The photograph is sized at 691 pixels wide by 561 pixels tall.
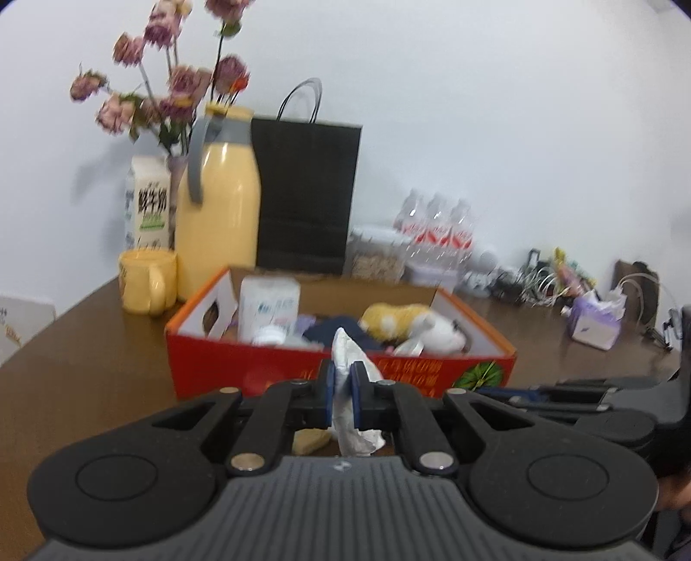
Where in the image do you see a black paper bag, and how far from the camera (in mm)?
(307, 194), 593 mm

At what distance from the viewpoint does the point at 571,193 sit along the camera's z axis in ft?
2.593

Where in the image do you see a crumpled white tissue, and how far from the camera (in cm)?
(346,350), 15.2 cm

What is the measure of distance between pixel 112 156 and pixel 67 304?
0.435 m

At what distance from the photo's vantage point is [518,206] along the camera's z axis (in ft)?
2.565

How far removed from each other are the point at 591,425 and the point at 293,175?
58.8 centimetres

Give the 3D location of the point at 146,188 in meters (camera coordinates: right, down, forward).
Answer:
(-0.347, -0.176, 0.474)

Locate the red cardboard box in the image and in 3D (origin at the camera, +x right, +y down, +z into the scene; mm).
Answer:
[259,367], at (-68, 65, 254)

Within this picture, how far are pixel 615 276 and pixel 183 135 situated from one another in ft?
4.683

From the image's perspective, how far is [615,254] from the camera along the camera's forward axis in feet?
2.939

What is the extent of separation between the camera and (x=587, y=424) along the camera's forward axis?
0.379ft

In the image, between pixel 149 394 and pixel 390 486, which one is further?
pixel 149 394

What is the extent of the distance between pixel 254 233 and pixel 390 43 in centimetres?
56.9

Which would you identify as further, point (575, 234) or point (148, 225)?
point (575, 234)

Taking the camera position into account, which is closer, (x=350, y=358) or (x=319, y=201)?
(x=350, y=358)

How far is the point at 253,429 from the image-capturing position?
0.070 metres

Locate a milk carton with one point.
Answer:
(147, 203)

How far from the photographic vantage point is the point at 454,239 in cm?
72.8

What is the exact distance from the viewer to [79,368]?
25.6 cm

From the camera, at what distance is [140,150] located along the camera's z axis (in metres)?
0.598

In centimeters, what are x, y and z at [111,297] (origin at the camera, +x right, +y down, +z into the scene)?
(-38.7, 1.6, 43.8)

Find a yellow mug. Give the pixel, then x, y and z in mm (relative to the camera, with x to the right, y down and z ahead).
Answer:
(145, 281), at (-279, -10, 394)

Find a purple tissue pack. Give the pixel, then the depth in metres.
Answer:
(596, 319), 0.502 metres
